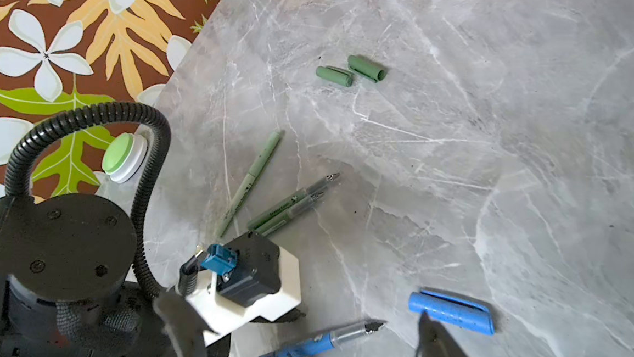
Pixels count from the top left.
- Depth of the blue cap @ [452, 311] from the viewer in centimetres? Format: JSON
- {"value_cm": 26.1}
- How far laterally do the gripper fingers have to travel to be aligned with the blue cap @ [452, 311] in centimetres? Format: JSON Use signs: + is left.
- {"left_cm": -10.4}
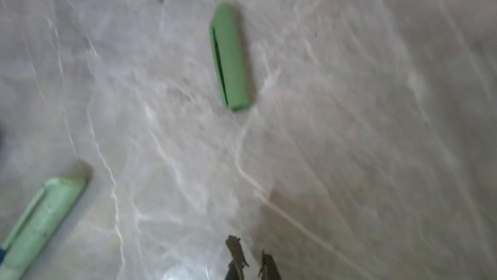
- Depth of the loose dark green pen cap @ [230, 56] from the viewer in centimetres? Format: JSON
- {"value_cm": 11.4}
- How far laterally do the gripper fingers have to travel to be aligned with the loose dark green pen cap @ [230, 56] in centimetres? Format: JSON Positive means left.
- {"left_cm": 1.0}
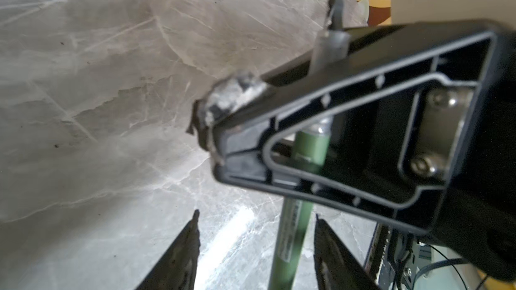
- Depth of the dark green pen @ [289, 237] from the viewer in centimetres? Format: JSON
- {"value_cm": 7.5}
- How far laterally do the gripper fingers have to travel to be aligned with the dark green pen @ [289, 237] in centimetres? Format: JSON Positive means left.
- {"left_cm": -1.2}
